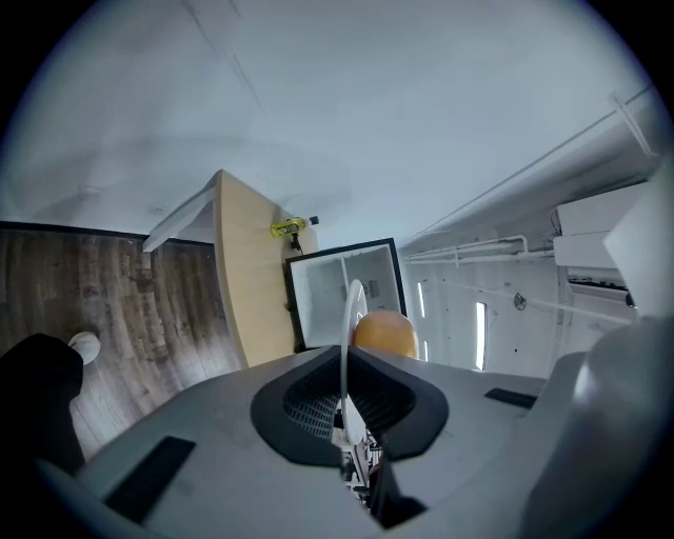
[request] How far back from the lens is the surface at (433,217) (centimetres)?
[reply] 141.0
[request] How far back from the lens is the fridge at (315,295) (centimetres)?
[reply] 79.3
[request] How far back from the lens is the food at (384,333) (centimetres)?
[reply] 11.2
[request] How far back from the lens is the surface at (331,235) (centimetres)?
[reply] 149.8
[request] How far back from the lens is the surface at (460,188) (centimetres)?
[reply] 76.5
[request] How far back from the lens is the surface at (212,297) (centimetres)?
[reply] 89.8
